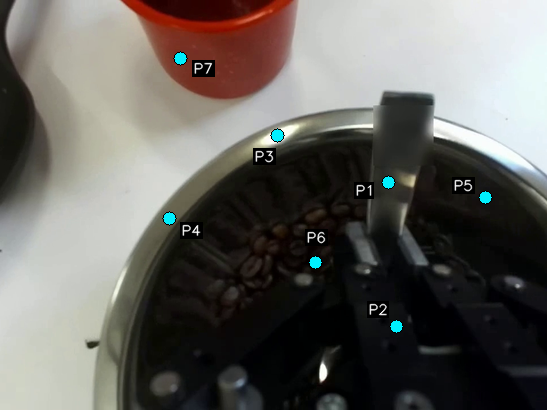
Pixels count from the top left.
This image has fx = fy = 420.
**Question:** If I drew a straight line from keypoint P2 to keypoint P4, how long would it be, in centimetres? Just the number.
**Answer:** 10.7

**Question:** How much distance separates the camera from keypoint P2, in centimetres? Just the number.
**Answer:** 9.4

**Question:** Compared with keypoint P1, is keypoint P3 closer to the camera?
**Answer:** nope

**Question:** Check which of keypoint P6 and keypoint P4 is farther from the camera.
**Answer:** keypoint P6

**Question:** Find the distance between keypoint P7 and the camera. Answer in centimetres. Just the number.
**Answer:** 20.1

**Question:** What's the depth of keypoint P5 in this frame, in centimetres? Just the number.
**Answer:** 18.2

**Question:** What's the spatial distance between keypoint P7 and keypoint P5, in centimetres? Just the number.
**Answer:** 15.5

